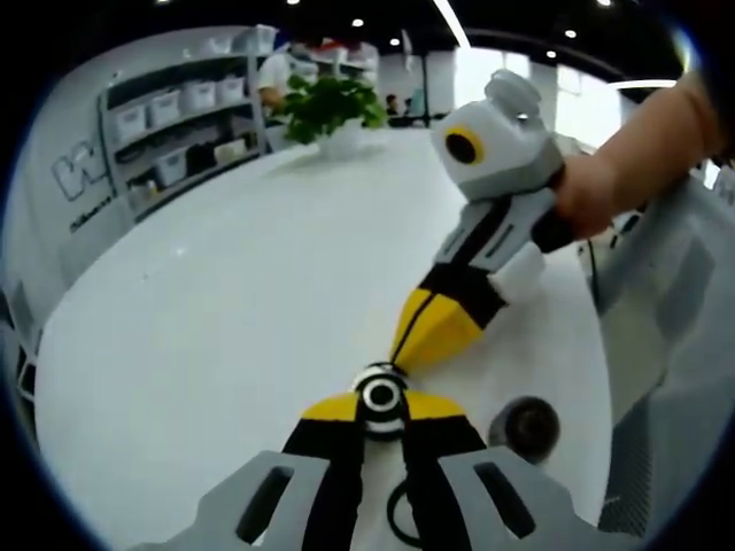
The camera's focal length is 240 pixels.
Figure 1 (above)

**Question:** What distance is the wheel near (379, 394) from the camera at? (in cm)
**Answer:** Approximately 12.5 cm

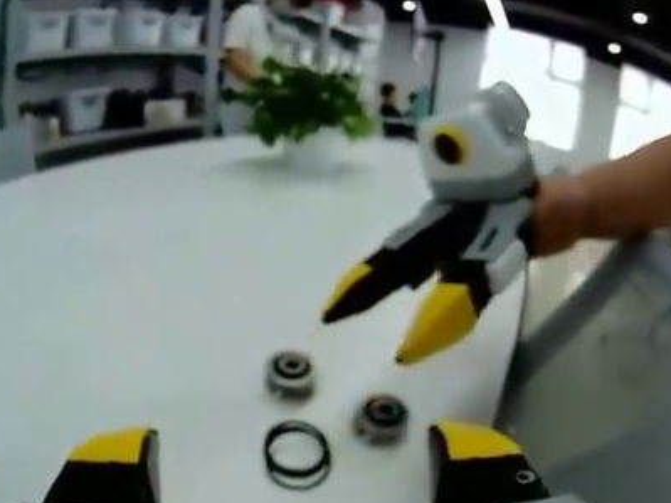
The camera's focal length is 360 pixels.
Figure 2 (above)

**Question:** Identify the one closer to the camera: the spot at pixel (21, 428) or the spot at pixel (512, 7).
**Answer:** The spot at pixel (21, 428)

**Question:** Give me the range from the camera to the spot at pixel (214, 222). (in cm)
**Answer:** Approximately 56.0 cm

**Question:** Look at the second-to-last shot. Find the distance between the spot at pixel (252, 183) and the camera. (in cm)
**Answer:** Approximately 58.4 cm

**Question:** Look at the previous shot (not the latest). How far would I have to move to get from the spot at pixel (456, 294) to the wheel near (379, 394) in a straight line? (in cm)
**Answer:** Approximately 6.8 cm

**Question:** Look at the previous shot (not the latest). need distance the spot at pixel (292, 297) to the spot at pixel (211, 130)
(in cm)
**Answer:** Approximately 261.6 cm

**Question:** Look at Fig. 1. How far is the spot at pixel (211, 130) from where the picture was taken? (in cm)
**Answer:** Approximately 166.1 cm

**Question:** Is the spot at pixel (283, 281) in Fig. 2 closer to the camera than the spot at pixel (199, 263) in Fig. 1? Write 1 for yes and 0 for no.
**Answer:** 0

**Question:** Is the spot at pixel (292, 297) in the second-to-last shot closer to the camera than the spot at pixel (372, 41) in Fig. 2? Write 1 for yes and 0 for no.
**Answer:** 1

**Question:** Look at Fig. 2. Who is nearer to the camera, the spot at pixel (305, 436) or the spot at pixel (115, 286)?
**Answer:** The spot at pixel (305, 436)

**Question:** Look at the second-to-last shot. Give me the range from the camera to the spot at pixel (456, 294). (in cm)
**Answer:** Approximately 12.2 cm

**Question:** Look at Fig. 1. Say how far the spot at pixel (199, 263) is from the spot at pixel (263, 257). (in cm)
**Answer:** Approximately 11.5 cm

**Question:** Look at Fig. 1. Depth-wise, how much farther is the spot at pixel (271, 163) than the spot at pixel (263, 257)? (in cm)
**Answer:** Approximately 52.0 cm

